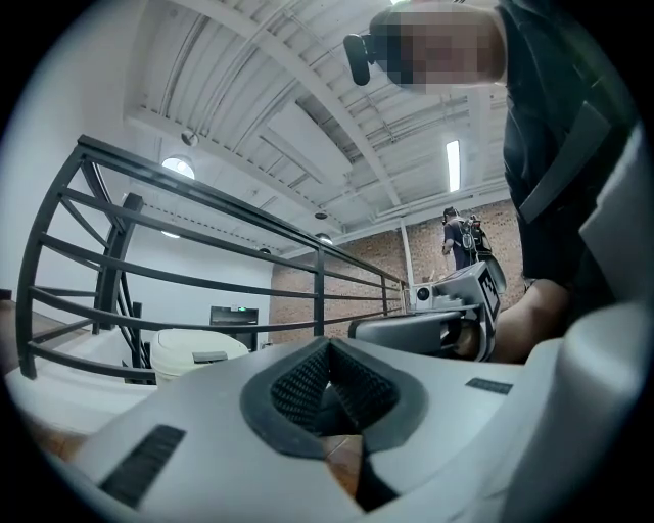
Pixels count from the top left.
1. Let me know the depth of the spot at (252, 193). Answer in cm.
368.3 cm
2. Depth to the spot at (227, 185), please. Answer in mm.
3270 mm
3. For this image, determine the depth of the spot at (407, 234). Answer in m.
4.085 m
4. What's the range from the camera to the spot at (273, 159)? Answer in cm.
273.5 cm
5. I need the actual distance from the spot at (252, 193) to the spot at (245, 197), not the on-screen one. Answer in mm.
302 mm
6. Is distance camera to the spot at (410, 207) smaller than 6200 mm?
yes
